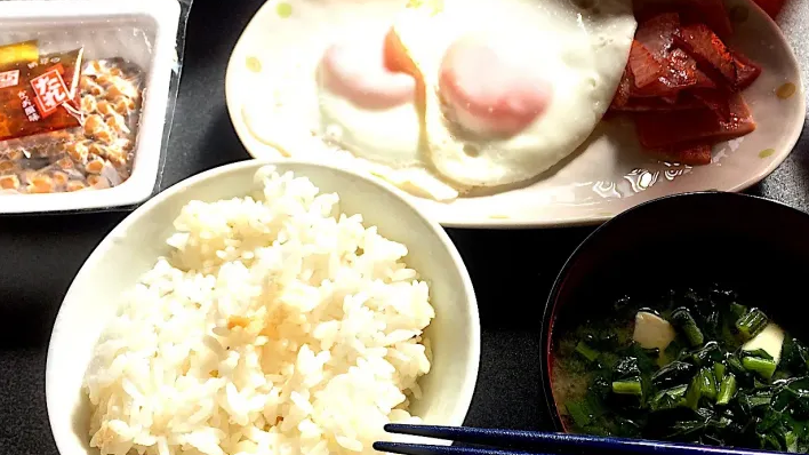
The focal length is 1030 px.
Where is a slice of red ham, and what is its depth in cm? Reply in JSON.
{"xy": [694, 126], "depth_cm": 37.0}
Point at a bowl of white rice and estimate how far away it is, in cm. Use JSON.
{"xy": [261, 360], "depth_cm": 29.0}
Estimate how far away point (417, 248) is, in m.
0.31
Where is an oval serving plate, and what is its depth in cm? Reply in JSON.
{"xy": [577, 175], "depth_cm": 37.2}
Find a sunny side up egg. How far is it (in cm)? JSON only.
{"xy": [513, 68], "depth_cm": 38.4}
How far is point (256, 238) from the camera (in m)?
0.31
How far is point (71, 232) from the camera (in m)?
0.36
